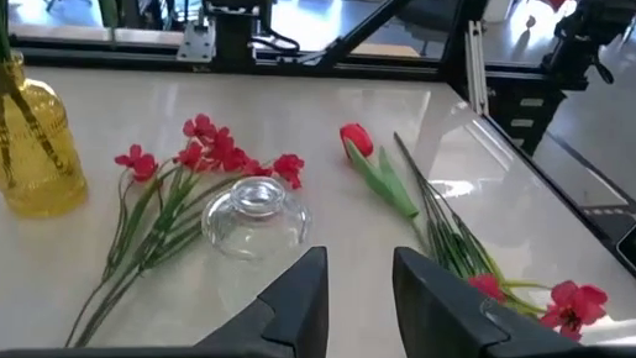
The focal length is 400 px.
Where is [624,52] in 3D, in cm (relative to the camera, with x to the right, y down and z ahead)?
(326.3, -134.6, 423.7)

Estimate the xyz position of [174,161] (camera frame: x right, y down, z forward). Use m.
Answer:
(-0.131, -0.016, 0.369)

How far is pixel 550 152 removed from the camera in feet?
7.837

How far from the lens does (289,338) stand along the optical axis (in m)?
0.060

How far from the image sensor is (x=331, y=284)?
322 millimetres

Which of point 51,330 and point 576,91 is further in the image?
point 576,91

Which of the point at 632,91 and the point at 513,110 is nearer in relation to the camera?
the point at 513,110

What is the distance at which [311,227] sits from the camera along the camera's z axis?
374 mm

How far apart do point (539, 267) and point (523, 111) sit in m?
0.470

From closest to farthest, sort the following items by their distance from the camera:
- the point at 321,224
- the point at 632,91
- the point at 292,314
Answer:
the point at 292,314, the point at 321,224, the point at 632,91

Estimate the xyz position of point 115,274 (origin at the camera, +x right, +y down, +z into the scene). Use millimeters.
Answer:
(-155, 74, 305)

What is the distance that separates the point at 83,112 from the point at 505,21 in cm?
421.3

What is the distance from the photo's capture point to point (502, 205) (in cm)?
43.5

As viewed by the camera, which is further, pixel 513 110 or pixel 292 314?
pixel 513 110

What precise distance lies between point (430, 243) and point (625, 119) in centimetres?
334.4

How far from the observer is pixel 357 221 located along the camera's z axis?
387mm

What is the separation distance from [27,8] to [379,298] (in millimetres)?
3601

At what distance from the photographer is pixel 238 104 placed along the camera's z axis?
1.811ft

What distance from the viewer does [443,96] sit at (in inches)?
25.79

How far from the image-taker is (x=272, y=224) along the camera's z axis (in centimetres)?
24.9

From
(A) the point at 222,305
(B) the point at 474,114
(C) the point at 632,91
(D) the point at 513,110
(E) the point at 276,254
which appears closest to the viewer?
(E) the point at 276,254

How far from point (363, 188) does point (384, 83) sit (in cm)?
29.8

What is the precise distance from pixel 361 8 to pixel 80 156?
146.20 inches
